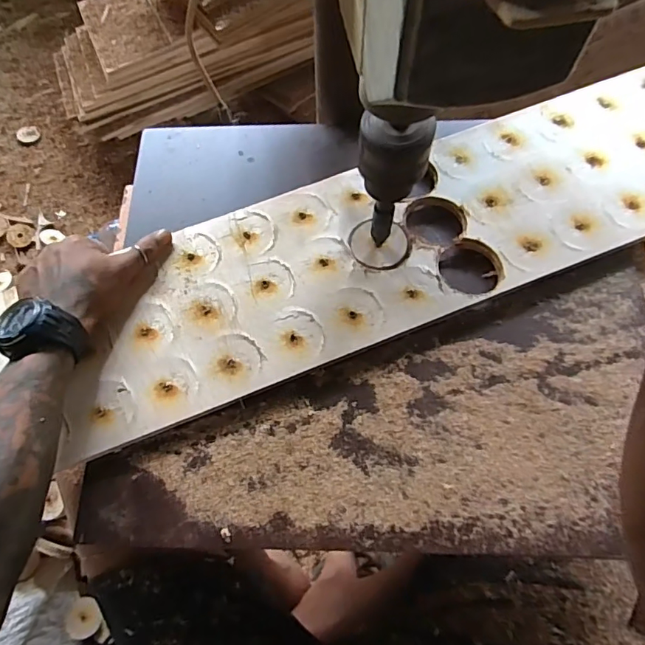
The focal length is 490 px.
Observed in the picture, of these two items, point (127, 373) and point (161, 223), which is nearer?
point (127, 373)

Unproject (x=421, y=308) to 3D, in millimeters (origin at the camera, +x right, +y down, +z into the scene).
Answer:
(85, -14, 449)

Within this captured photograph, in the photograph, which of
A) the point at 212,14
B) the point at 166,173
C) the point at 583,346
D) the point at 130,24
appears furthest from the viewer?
the point at 130,24

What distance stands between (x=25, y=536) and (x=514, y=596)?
1.440 feet

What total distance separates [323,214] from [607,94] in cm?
34.8

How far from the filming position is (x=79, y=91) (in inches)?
38.99

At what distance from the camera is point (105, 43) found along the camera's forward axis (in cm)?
92.5

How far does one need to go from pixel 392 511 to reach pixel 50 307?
31.1 cm

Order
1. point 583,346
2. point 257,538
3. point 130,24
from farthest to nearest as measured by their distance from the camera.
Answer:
1. point 130,24
2. point 583,346
3. point 257,538

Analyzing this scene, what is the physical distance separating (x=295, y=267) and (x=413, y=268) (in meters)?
0.109

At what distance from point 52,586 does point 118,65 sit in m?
0.917

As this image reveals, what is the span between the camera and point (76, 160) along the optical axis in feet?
3.559

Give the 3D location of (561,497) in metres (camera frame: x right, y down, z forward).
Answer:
(0.184, 0.136, 0.408)

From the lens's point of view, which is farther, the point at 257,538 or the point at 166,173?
the point at 166,173

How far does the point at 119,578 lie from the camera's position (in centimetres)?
44.0

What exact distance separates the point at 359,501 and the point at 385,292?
0.591 ft

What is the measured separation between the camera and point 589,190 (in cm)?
50.9

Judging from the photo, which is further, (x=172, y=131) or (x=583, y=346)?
(x=172, y=131)

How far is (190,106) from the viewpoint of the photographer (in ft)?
3.528

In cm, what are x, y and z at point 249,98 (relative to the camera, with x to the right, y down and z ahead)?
(-17.9, -53.7, 115.1)

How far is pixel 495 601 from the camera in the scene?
49.8cm

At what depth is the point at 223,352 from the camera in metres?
0.426

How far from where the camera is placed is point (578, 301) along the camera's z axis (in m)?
0.476
